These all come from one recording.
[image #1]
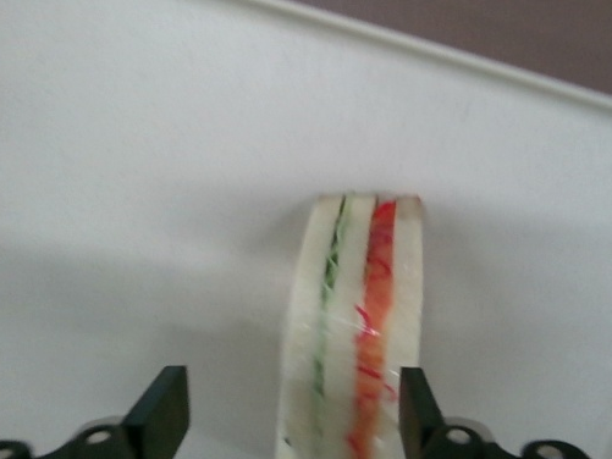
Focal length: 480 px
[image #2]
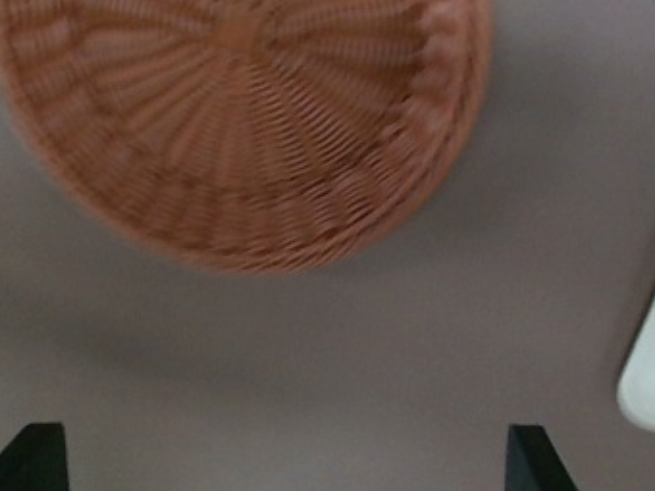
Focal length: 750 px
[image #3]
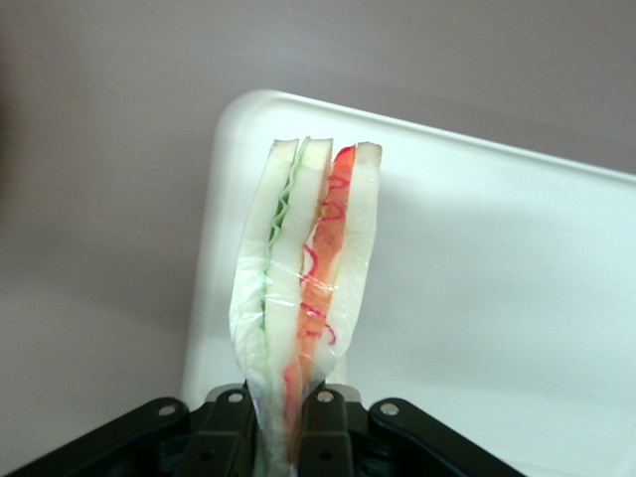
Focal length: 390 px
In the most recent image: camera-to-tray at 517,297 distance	280mm
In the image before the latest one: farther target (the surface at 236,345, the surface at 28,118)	The surface at 236,345
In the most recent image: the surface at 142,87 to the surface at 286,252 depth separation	123mm
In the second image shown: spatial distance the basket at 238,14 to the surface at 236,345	245mm
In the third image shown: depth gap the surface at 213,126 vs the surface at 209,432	163mm
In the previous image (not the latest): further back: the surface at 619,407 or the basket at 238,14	The surface at 619,407
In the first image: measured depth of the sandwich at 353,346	168mm
